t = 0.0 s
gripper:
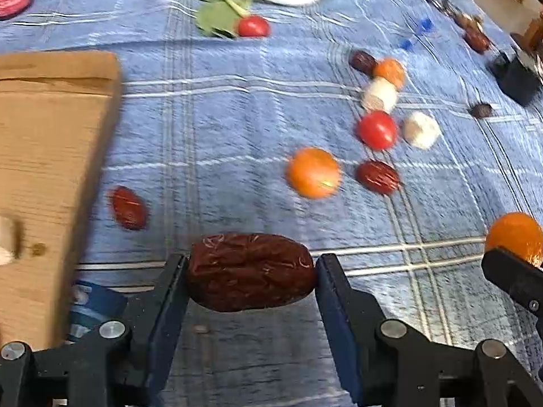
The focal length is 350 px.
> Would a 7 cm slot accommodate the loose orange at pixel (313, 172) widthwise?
yes
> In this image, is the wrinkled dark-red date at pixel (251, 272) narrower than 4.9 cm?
yes
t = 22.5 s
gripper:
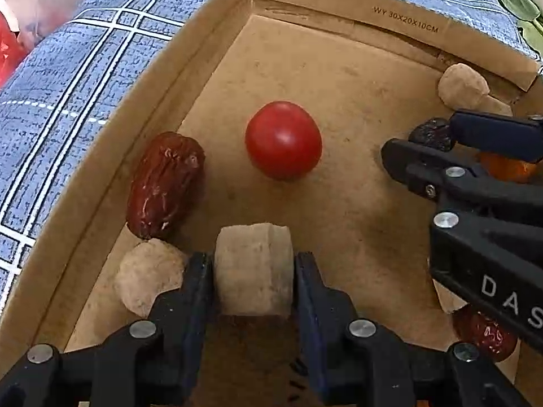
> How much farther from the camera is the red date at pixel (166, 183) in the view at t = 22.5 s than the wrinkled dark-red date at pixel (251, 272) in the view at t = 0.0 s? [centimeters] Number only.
2.0
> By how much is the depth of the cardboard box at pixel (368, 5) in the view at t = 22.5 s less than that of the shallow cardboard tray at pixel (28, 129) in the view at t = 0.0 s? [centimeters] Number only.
4.4
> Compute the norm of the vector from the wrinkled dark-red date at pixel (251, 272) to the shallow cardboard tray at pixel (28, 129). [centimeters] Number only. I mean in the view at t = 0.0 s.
22.2
